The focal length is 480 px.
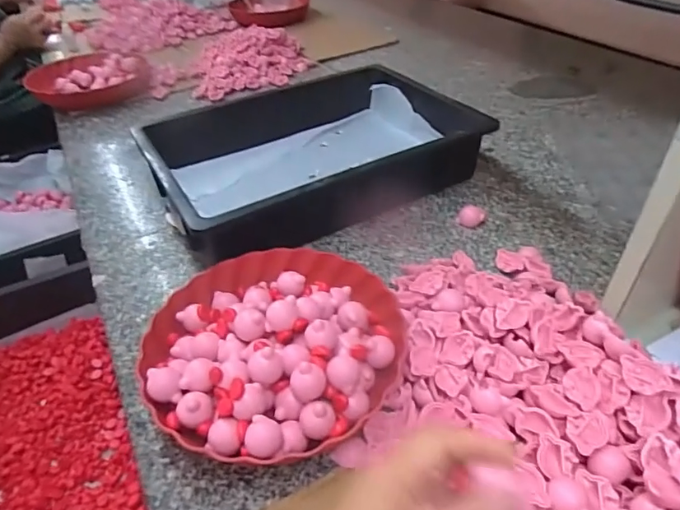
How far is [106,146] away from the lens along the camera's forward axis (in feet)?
2.768

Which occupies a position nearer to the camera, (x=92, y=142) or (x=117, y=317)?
(x=117, y=317)

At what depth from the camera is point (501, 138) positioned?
32.26 inches

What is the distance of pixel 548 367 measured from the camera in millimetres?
431

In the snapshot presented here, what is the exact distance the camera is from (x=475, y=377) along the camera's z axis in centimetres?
42.4

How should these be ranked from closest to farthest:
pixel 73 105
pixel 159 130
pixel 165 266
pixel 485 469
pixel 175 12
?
pixel 485 469 → pixel 165 266 → pixel 159 130 → pixel 73 105 → pixel 175 12

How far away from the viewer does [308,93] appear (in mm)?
819

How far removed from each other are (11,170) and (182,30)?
0.537 meters

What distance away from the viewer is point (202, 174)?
73.9 centimetres

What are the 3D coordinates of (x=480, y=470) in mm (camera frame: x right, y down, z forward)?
(73, 113, 253)

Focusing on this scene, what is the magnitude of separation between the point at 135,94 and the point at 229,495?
0.863m

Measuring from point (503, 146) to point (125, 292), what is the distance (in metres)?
0.611

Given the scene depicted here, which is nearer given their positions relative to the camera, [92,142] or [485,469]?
[485,469]

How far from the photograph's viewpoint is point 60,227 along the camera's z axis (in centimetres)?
95.5

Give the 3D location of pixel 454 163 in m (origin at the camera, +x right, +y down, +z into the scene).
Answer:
(0.164, -0.131, 0.689)

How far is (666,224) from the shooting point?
1.230ft

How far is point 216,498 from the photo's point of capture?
15.13 inches

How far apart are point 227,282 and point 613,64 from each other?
36.83 inches

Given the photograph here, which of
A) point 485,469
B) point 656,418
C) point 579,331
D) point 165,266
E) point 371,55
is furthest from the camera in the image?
point 371,55

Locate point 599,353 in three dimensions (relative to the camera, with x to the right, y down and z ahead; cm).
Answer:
(22.4, 8.5, 41.6)

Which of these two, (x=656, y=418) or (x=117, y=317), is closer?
(x=656, y=418)

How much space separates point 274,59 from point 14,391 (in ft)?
2.634

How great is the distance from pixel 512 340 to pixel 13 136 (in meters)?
1.277
